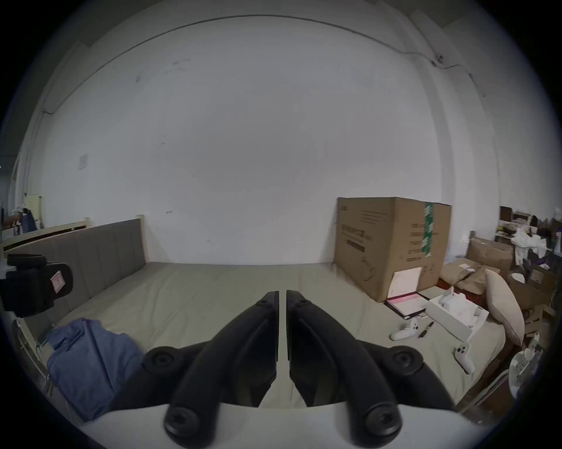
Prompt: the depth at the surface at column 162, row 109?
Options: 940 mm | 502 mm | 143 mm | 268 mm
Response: 940 mm

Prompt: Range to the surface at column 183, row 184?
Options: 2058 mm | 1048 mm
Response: 1048 mm

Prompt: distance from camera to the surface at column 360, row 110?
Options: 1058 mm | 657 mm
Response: 1058 mm

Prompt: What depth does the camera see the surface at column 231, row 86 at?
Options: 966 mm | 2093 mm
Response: 966 mm

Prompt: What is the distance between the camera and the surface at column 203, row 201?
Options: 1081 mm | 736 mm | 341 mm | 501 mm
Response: 1081 mm

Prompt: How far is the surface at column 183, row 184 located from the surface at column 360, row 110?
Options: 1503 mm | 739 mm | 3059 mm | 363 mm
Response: 1503 mm

